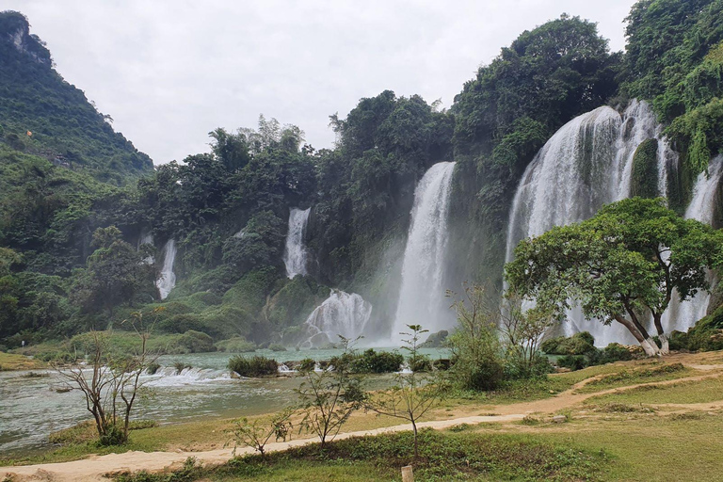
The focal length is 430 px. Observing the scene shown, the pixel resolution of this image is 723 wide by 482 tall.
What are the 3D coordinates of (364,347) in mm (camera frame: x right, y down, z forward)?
(261, 8473, 34344)

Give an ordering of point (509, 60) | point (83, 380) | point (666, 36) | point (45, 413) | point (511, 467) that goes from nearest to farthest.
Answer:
point (511, 467), point (83, 380), point (45, 413), point (666, 36), point (509, 60)

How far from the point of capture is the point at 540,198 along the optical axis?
1085 inches

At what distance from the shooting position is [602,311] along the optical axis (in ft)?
45.2

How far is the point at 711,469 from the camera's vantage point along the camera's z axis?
4922mm

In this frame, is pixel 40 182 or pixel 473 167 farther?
pixel 40 182

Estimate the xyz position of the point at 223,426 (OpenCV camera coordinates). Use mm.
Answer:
(-3135, 4226, 9844)

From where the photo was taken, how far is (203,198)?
54.5 meters

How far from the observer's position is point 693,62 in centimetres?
2377

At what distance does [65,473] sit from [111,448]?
2.12 meters

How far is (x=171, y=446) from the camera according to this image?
830cm

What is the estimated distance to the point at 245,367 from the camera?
20062mm

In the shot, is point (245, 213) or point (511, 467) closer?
point (511, 467)

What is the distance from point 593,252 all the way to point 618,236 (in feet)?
4.04

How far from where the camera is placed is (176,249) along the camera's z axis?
179 ft

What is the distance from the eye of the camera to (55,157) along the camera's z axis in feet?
227

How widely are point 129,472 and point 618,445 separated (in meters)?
6.88

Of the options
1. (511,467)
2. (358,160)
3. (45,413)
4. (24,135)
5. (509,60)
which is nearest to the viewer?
(511,467)

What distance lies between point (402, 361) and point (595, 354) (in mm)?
7603

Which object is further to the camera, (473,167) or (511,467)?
(473,167)

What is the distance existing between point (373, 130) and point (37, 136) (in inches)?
2420

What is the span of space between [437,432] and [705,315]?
1533 cm

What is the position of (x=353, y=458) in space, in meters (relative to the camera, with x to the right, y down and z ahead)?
(-0.12, 3.24, 6.43)
